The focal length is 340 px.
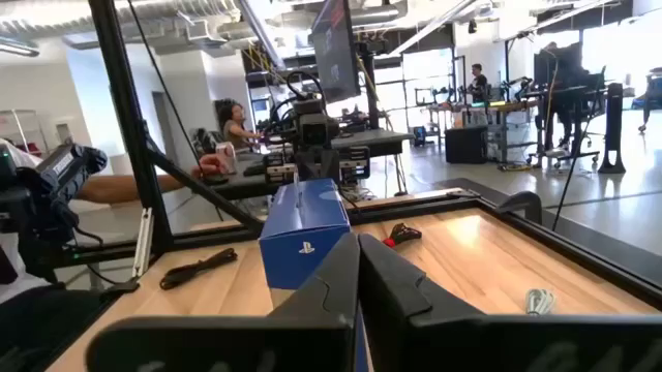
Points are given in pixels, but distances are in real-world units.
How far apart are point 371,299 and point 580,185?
3989mm

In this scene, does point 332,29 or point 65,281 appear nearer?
point 65,281

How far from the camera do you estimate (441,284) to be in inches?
18.96

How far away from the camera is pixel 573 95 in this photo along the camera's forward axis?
371.9 centimetres

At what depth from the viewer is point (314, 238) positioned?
0.767 feet

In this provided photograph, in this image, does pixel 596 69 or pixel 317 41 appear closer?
pixel 317 41

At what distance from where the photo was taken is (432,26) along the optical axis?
16.353 ft

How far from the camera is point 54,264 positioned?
0.734m

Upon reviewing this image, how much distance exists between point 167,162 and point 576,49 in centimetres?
443.7

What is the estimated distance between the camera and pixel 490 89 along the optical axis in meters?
4.739

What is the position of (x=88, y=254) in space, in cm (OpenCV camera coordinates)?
(-54.4, 15.1, 75.7)

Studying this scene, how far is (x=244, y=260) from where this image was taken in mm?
653

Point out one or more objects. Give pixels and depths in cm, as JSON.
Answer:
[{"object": "blue box", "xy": [305, 243], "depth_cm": 23.4}]

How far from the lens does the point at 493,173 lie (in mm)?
4037

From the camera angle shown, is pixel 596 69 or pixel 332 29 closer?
pixel 332 29

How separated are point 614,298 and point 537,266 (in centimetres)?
10.0

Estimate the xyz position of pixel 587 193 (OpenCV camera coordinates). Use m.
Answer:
(2.329, 0.049, 3.001)

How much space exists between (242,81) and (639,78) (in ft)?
16.656
